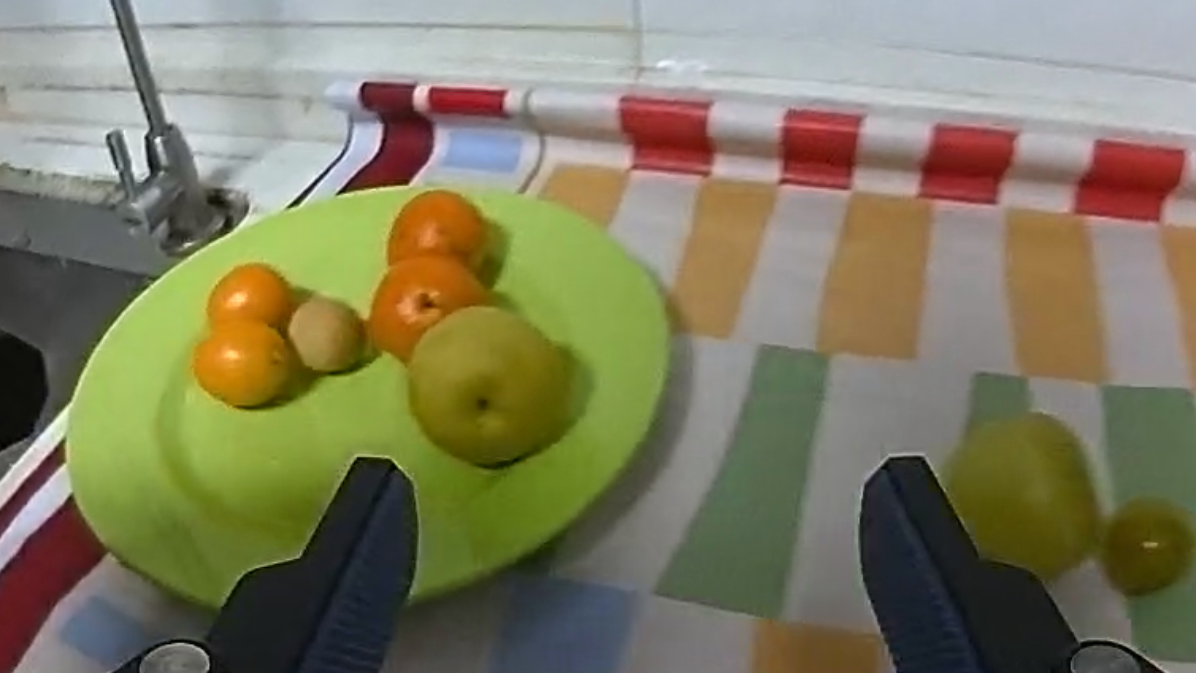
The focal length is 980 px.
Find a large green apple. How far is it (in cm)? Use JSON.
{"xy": [486, 378], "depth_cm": 28.7}
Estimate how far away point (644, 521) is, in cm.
29.0
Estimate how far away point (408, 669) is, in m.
0.247
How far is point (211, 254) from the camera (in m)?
0.393
